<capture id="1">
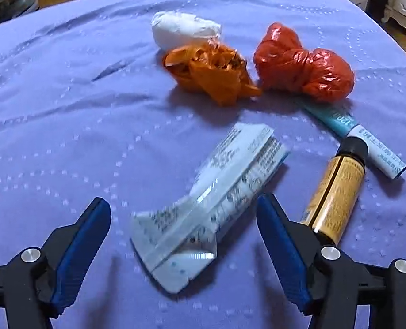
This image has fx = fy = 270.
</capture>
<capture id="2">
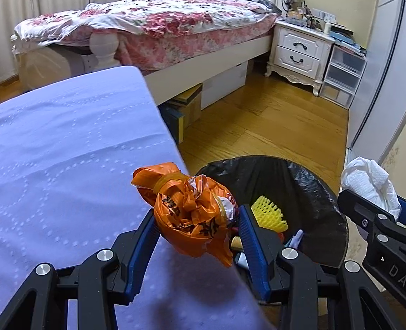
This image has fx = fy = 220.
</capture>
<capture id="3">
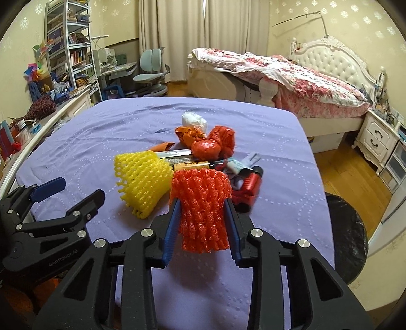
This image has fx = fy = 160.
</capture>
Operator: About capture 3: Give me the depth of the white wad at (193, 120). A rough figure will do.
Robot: 293 millimeters
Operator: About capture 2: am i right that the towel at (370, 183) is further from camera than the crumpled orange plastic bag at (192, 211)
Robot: yes
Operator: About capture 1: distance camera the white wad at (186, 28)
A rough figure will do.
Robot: 190 millimeters
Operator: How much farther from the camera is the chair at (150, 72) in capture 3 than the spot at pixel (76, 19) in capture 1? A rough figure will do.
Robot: 1870 millimeters
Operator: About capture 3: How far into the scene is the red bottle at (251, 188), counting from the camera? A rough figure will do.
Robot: 189 millimeters
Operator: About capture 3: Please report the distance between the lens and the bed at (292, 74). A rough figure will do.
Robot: 765 millimeters
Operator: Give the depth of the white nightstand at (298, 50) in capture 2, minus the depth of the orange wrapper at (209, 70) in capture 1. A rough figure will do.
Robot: 1401 millimeters
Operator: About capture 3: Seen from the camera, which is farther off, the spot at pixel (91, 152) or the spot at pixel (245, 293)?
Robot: the spot at pixel (91, 152)
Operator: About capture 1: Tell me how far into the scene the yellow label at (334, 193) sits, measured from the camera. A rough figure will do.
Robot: 124 millimeters
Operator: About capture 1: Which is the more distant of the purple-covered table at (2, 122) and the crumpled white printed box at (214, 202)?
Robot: the purple-covered table
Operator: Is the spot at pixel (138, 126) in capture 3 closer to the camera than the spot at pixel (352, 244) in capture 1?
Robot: no
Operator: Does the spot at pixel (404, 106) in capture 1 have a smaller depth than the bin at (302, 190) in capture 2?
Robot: yes
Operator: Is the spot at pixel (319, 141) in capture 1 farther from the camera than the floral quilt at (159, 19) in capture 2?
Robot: no
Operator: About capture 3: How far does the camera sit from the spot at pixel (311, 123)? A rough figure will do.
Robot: 879 millimeters
